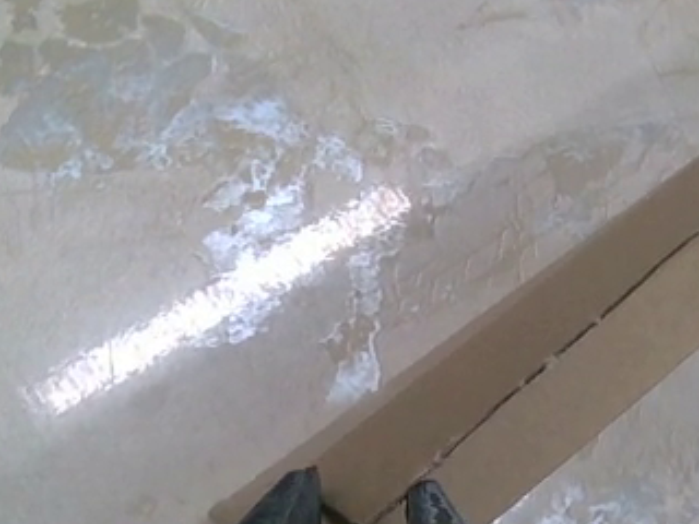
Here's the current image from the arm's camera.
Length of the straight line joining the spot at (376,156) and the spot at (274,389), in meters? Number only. 0.098
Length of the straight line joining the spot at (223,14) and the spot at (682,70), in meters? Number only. 0.203
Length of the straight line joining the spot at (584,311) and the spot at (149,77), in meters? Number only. 0.196
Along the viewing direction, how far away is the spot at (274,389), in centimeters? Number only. 29.5
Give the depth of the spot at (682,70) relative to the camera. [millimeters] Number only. 383
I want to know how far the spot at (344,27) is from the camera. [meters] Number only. 0.342
